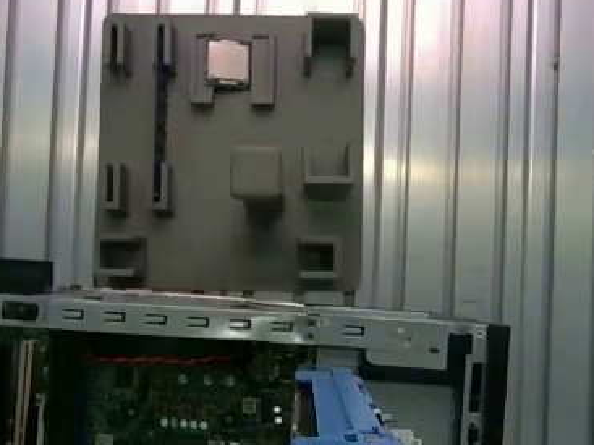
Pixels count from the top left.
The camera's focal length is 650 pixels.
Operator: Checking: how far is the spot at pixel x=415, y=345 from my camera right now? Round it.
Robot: 0.34 meters
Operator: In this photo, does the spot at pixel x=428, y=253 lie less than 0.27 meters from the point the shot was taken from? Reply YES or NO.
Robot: NO
